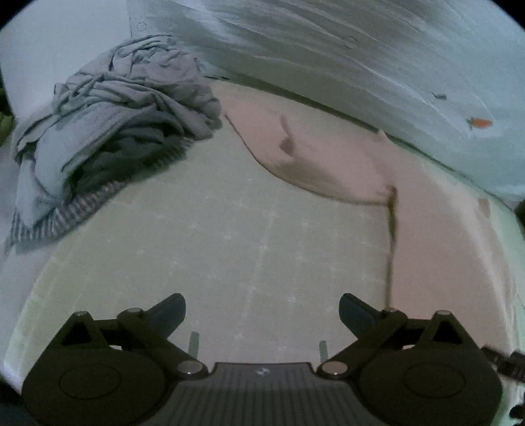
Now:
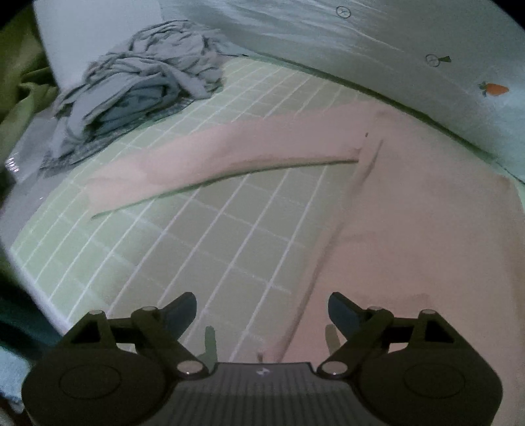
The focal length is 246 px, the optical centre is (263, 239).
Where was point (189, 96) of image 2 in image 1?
[191, 136]
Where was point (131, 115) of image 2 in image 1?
[126, 164]
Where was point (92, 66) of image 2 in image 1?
[63, 91]
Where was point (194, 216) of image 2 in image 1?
[266, 309]
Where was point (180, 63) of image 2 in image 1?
[176, 92]
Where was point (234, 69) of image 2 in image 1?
[221, 97]
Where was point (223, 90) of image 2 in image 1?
[222, 126]
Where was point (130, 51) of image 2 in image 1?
[111, 72]
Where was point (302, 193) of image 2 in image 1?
[354, 260]
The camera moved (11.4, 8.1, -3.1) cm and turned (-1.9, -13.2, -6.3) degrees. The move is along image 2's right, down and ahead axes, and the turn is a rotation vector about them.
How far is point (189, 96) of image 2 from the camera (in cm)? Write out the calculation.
Same point in image 1: (191, 136)
Lens distortion: too large to triangulate
Depth by eye ≈ 36.1 cm
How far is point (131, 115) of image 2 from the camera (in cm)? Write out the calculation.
Same point in image 1: (126, 164)
Lens distortion: too large to triangulate
Depth by eye ≈ 30.6 cm
